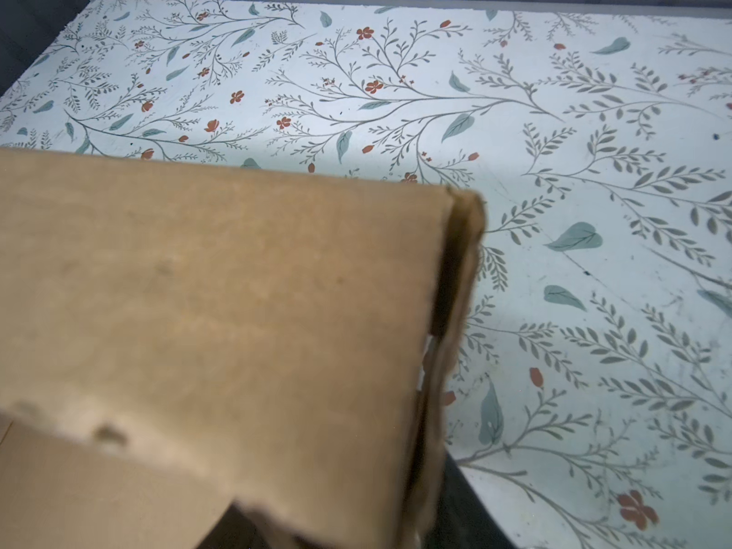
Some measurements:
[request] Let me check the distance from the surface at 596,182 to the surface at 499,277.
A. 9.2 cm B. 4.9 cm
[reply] A
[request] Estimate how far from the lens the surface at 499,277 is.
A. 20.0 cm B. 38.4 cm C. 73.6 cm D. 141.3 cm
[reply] A
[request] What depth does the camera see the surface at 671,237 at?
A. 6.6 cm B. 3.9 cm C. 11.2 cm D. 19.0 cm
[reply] D
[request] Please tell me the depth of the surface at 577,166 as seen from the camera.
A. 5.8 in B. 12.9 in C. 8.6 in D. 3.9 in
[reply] C
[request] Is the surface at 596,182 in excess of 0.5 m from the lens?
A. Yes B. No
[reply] B
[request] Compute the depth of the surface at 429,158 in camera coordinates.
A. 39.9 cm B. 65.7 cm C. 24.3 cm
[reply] C
